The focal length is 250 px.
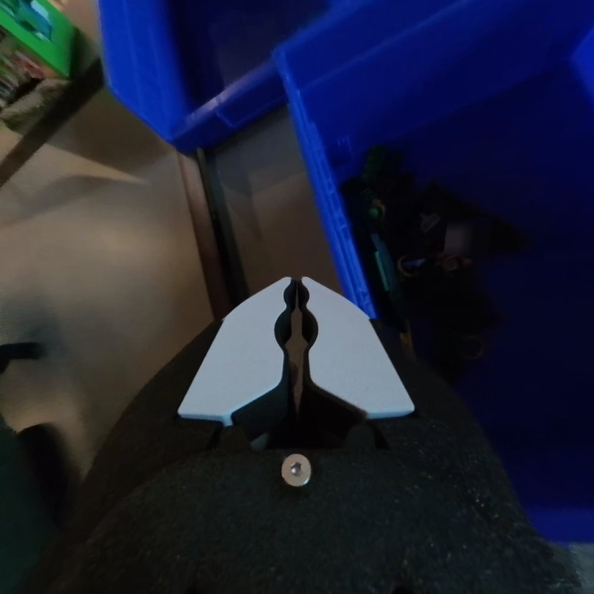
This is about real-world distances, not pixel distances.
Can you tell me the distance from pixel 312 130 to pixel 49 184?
42.6 centimetres

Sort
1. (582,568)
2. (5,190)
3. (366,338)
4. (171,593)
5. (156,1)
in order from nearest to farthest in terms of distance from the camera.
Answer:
(171,593)
(366,338)
(582,568)
(156,1)
(5,190)

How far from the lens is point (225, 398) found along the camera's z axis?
0.223ft

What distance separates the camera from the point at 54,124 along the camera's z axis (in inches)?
14.46

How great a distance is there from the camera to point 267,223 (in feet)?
0.860

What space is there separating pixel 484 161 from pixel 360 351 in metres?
0.209

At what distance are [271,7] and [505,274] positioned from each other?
36.8cm

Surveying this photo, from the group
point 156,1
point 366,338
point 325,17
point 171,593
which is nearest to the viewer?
point 171,593

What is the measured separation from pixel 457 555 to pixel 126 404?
0.333m

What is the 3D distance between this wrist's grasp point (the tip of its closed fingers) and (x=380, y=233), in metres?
0.100

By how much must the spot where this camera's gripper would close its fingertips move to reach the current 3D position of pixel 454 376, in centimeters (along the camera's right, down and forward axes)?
(12.1, 7.0, 4.7)

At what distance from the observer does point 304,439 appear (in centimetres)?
22.1

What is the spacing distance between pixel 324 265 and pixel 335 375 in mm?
172

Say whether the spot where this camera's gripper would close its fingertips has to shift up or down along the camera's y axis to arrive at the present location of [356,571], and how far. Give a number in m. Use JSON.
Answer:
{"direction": "down", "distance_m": 0.051}

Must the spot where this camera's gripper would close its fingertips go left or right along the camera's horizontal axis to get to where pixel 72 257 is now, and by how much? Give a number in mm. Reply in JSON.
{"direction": "left", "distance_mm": 300}

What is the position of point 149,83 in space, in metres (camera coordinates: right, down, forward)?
(-0.149, -0.215, 0.251)

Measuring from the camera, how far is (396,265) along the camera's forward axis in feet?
0.649

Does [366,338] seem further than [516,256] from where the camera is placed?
No

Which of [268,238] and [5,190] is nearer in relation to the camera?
[268,238]

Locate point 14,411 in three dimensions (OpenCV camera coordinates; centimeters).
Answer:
(-41.4, 16.8, 36.4)

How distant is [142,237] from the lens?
284 millimetres

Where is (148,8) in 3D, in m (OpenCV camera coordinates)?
(-0.168, -0.325, 0.281)

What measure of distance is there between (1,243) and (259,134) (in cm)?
47.3

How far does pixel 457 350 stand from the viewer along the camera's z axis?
188mm

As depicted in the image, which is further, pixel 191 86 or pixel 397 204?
pixel 191 86

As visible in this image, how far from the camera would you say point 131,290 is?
28.6 cm

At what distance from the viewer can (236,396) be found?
68 millimetres
